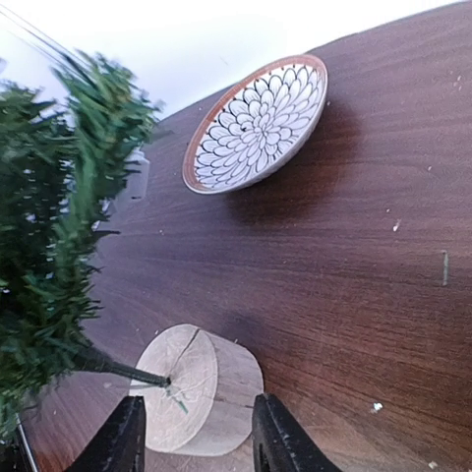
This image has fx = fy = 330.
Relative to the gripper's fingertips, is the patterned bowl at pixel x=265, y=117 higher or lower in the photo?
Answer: The patterned bowl at pixel x=265, y=117 is higher in the photo.
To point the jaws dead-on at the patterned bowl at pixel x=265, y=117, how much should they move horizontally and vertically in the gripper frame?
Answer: Shift 84 mm to the right and 63 mm up.
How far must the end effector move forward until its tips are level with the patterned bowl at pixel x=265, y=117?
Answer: Approximately 340 mm.
